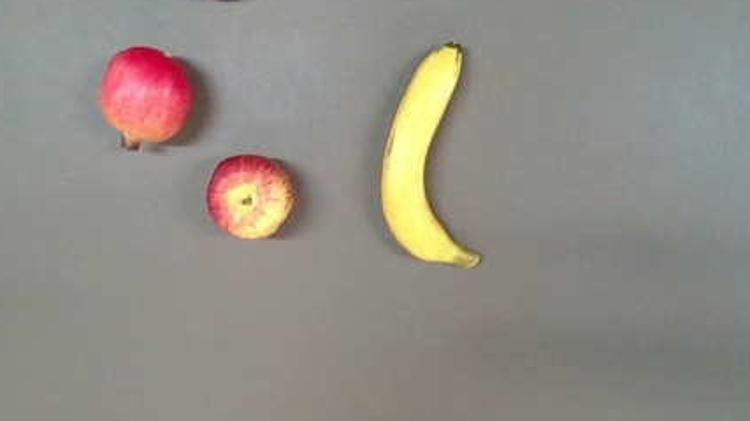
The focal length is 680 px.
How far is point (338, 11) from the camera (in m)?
0.591
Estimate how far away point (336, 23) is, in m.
0.593
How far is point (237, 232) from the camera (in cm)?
57.9
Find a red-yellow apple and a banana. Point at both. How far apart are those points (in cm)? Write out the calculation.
Red-yellow apple: at (248, 188), depth ≈ 56.8 cm
Banana: at (417, 228), depth ≈ 58.7 cm
Difference across the image ≈ 14.6 cm
Depth difference = 58.7 - 56.8 = 1.9 cm
Total distance = √(difference across the image² + depth difference²) = √(14.6² + 1.9²) = 14.7 cm
